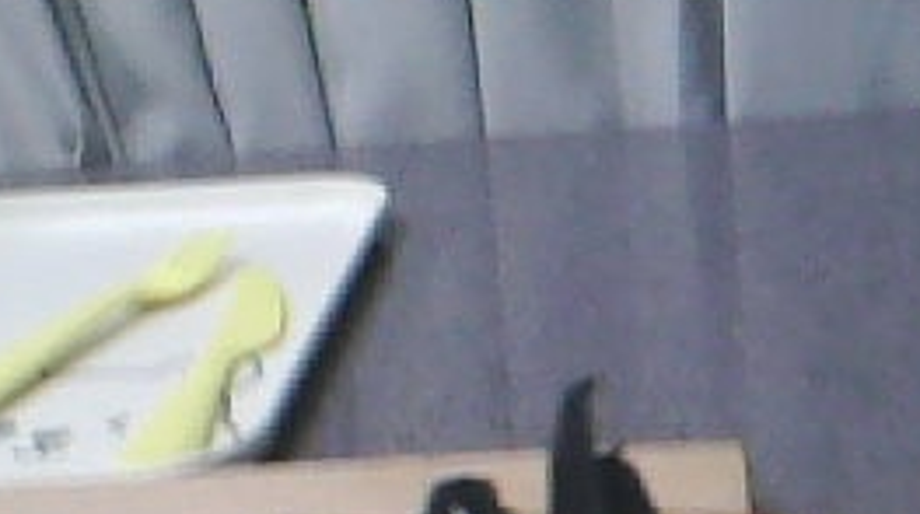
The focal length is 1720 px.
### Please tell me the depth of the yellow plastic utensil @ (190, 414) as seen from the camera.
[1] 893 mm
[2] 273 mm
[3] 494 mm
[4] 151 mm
[3] 494 mm

